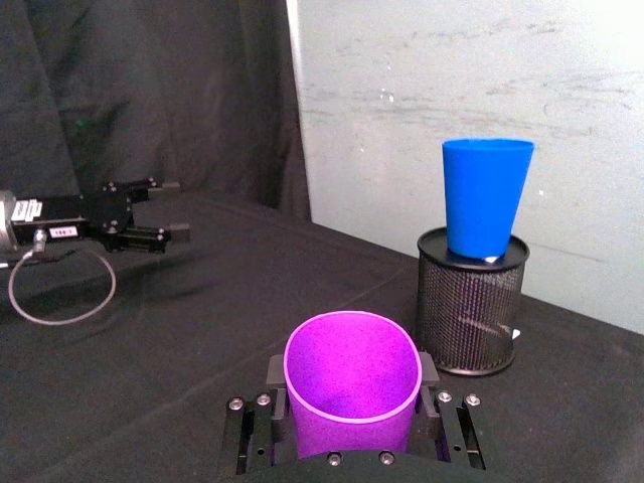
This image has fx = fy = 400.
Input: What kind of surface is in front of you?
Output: It is a flat surface that looks covered in dark, black material.
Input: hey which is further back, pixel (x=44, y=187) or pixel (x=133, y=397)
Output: pixel (x=44, y=187)
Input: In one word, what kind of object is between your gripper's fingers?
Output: Cup
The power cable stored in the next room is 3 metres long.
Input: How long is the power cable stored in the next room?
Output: The power cable is 3 metres long.
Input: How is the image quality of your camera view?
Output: The view is fairly clear but a bit grainy, with dark areas toward the left.
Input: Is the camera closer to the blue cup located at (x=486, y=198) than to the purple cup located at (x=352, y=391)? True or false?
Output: False.
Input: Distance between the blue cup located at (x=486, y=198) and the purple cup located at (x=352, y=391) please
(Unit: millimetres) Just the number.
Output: 169
